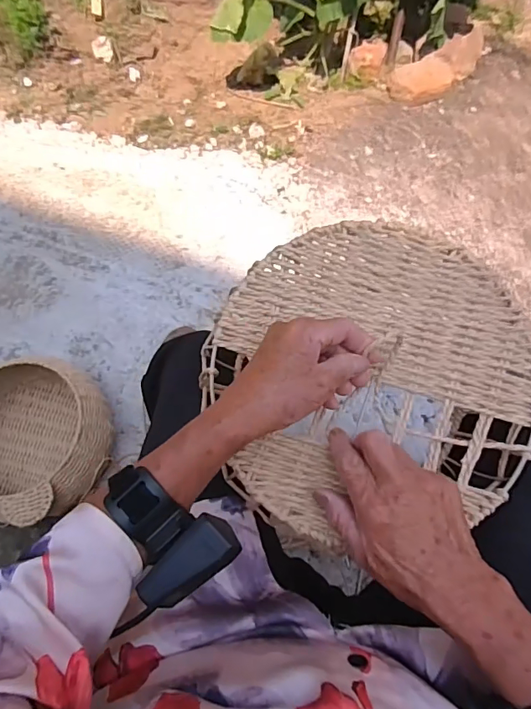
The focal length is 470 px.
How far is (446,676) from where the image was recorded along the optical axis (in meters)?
0.35

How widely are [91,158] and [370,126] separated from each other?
0.89m

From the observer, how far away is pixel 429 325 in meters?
0.42

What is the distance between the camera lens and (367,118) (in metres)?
1.60

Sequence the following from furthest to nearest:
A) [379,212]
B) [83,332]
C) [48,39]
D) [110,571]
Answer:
[48,39], [379,212], [83,332], [110,571]

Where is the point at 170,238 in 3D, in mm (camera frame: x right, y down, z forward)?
(-258, -306, 1249)

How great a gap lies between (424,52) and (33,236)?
58.29 inches

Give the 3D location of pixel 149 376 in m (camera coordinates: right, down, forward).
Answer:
(-0.148, 0.030, 0.580)

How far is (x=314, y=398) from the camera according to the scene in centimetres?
33.1

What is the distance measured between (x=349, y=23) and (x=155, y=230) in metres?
0.97

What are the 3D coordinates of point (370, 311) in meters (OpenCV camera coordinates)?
(0.090, -0.036, 0.424)

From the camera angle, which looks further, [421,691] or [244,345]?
[244,345]

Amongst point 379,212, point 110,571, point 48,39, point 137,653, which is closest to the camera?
point 110,571

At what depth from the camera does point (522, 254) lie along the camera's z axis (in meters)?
1.33

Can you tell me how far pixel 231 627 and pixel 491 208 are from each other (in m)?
1.42

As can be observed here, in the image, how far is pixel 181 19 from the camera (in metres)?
1.89

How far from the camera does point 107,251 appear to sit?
3.923 ft

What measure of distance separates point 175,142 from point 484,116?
1038mm

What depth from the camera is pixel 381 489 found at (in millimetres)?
342

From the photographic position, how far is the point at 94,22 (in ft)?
6.07

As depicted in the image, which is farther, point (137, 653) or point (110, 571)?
point (137, 653)

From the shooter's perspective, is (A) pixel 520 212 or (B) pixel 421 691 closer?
(B) pixel 421 691

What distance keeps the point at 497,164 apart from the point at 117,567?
1.62m
